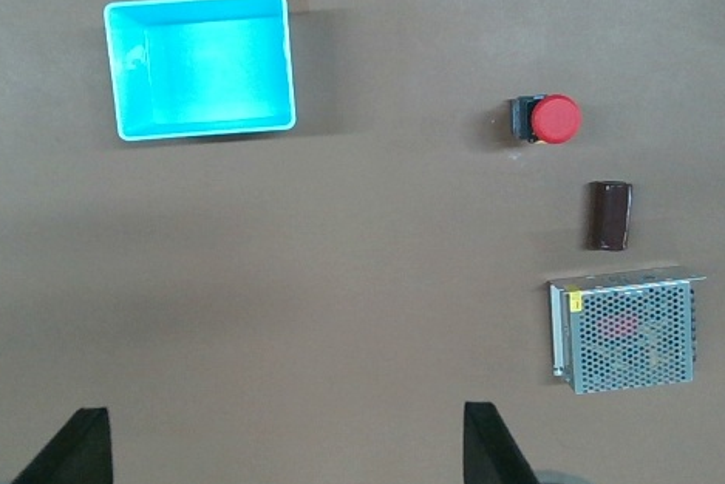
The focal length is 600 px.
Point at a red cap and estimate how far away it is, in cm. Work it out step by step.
Pixel: (555, 119)
Edges: (530, 119), (580, 119)
Span in pixels = 580 - 530 = 50 px
Real span: about 4.0 cm
Depth = focal length * real span / span in pixels = 600 * 4.0 / 50 = 48.0 cm
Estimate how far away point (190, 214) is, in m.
0.564
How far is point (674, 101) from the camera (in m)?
0.548
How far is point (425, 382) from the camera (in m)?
0.589
